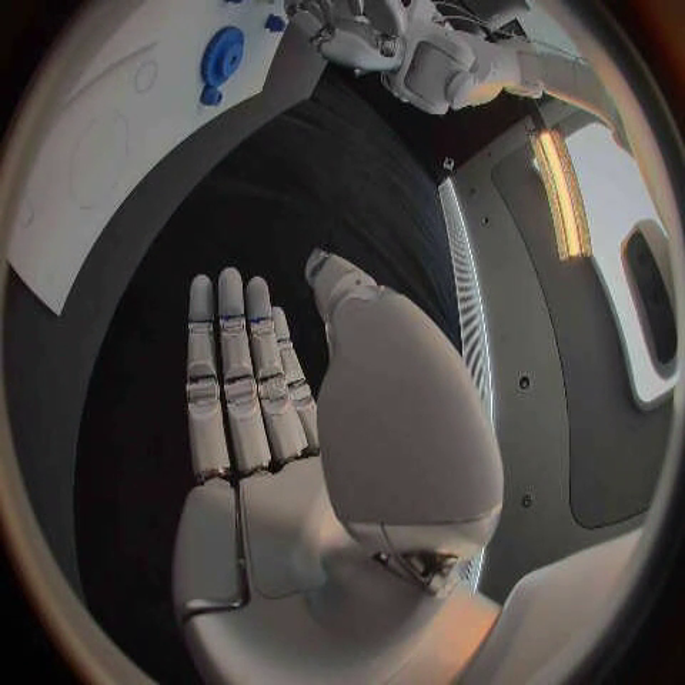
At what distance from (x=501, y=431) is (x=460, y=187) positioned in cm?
232.3

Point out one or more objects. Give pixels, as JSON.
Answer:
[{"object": "board", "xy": [87, 157]}, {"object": "blue knob", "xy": [221, 56]}]

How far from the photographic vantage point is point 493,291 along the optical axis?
1.36 meters

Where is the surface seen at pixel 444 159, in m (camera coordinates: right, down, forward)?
(1.494, -2.039, 1.960)

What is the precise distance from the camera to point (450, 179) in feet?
6.82

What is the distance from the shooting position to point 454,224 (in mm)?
1792

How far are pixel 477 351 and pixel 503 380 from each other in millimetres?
283

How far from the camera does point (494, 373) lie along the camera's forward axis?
123.5 centimetres

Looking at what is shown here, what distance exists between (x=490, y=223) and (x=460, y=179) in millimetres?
878

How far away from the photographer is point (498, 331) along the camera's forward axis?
1.27 m

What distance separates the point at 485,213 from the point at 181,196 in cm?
243.7

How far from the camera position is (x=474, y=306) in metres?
1.45

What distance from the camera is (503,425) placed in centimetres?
106.9

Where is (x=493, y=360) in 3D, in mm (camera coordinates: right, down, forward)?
(1277, 118, 1268)

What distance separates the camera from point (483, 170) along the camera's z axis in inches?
61.82
